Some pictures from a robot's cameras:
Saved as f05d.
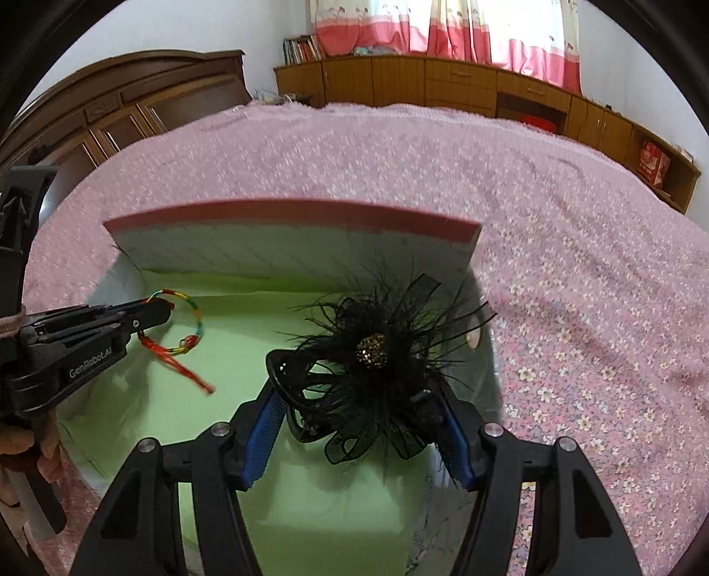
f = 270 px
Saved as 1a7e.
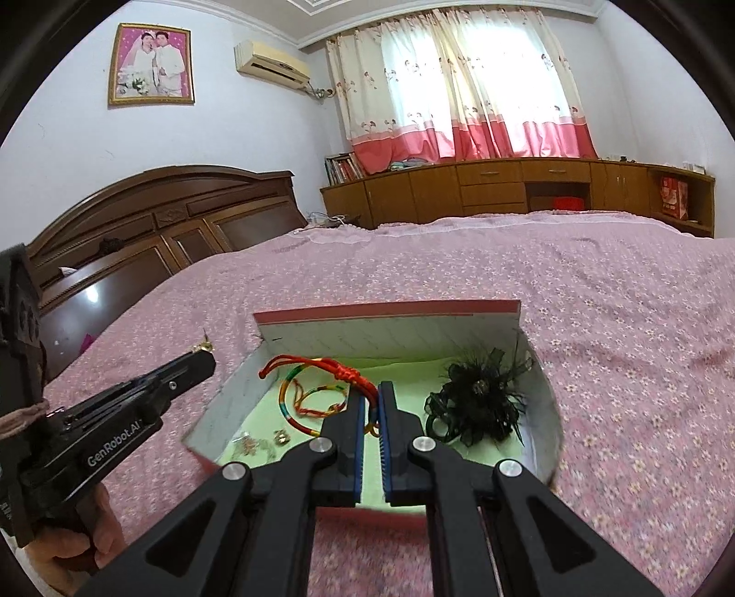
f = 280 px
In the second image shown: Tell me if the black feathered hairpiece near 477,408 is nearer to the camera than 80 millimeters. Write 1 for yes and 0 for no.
0
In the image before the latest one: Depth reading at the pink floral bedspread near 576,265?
180 millimeters
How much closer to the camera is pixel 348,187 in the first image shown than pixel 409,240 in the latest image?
595 millimeters
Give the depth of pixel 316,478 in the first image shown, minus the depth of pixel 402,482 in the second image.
47 millimeters
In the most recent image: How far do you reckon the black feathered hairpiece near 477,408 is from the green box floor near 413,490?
141 millimeters
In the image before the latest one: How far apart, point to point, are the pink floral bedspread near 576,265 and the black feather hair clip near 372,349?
209 millimeters
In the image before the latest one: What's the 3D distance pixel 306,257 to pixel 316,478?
115 millimeters
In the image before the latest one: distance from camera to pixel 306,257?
141 millimeters
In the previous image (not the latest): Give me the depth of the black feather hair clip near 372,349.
107 millimeters
